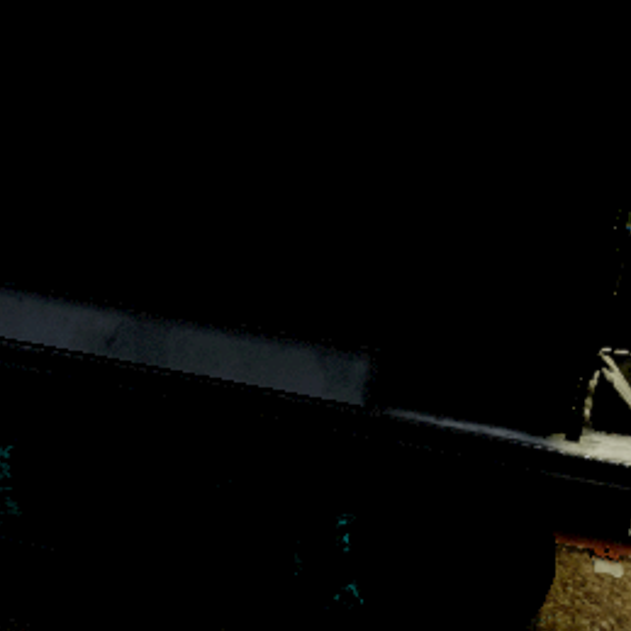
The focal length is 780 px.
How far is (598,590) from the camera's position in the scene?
508 centimetres

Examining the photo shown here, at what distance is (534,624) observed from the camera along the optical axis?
453 cm

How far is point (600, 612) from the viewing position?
15.7ft

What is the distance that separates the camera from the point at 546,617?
4645 millimetres

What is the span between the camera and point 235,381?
140 inches

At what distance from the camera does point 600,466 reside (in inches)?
125
